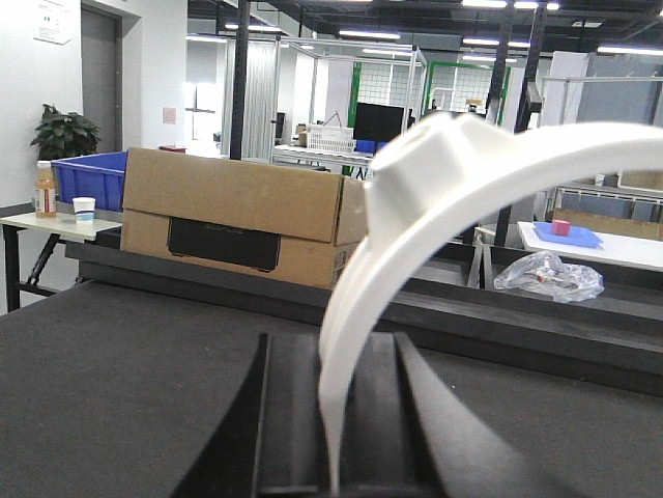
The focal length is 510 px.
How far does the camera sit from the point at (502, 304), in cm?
Its depth is about 114.6 cm.
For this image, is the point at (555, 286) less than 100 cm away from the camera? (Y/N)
N.
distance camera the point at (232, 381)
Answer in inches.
I'd say 30.9 in.
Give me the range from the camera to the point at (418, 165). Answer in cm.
8.8 cm, roughly.
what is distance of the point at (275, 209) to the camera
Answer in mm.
Somewhere near 1020 mm.
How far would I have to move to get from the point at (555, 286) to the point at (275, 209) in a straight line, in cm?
Roughly 96.6 cm.
